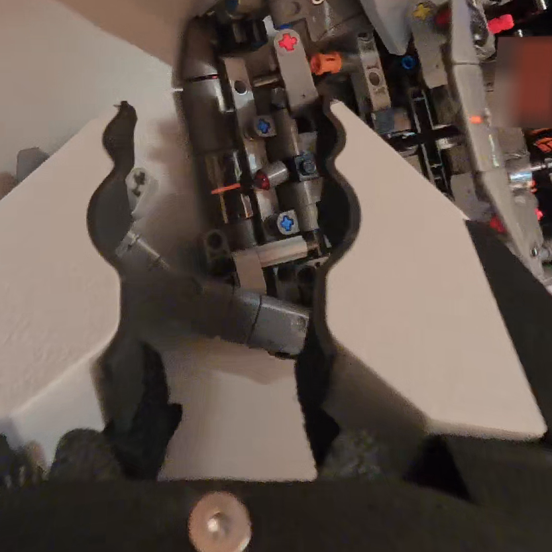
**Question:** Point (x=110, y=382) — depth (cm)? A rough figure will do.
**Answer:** approximately 7 cm

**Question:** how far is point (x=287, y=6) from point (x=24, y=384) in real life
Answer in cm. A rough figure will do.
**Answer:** approximately 13 cm

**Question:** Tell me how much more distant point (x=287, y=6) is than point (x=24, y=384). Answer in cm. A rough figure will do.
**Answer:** approximately 8 cm

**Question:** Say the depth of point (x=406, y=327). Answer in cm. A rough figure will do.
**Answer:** approximately 8 cm

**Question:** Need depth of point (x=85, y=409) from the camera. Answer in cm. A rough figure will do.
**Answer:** approximately 7 cm

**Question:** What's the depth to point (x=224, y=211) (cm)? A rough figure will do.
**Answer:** approximately 17 cm

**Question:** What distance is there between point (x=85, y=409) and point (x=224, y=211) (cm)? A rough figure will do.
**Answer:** approximately 10 cm

